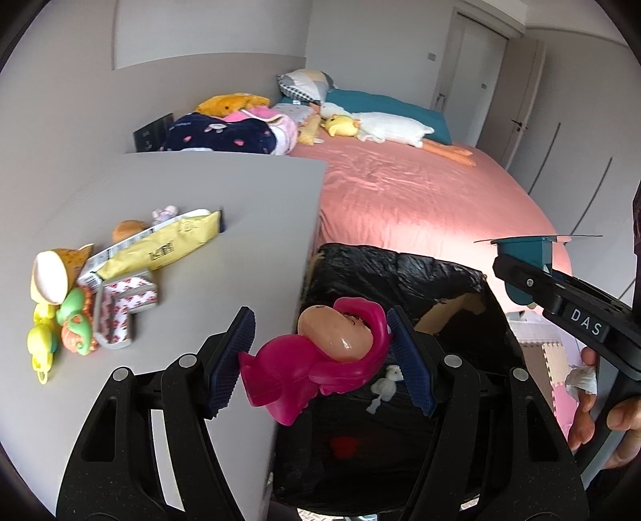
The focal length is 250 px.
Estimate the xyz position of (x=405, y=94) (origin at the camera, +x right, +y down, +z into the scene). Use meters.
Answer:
(0.969, -1.903, 2.326)

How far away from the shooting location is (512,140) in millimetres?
1837

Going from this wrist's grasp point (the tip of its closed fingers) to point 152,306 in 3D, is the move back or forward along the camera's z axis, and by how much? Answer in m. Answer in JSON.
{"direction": "forward", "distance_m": 0.044}

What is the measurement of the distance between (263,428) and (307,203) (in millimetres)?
264

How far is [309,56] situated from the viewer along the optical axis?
2.06m

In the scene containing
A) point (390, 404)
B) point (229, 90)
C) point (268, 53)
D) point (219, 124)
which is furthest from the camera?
point (268, 53)

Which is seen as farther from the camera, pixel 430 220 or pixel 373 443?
pixel 430 220

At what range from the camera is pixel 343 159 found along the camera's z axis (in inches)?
43.71

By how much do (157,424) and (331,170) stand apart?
1028mm

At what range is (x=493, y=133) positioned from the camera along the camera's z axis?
2.21m

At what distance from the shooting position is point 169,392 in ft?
0.18

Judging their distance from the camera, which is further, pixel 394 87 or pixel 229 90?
pixel 394 87

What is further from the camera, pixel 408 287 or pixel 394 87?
pixel 394 87

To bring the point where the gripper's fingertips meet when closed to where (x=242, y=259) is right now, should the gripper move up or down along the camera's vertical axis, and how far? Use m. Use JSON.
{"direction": "up", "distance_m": 0.033}

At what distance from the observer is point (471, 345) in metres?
0.38

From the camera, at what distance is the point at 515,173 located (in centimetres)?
196.8

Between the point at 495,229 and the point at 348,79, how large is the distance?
2361 mm

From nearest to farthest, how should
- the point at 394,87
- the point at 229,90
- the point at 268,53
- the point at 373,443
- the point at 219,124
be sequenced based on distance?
1. the point at 373,443
2. the point at 219,124
3. the point at 229,90
4. the point at 268,53
5. the point at 394,87

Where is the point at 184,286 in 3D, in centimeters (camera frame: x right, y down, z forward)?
(-12.9, 2.8, 20.5)

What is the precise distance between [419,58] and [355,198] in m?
2.52

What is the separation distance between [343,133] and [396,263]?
1191 mm

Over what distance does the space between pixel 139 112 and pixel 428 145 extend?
1.60 m

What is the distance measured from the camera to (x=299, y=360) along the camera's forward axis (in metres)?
0.08

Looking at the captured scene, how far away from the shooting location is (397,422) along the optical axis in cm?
37.6

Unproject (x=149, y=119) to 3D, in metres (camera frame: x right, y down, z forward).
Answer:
(-0.462, -0.366, 0.459)

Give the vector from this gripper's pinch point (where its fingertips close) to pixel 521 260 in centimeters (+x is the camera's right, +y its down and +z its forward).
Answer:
(13.9, -3.2, 0.2)

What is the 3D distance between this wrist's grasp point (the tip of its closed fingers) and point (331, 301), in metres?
0.30
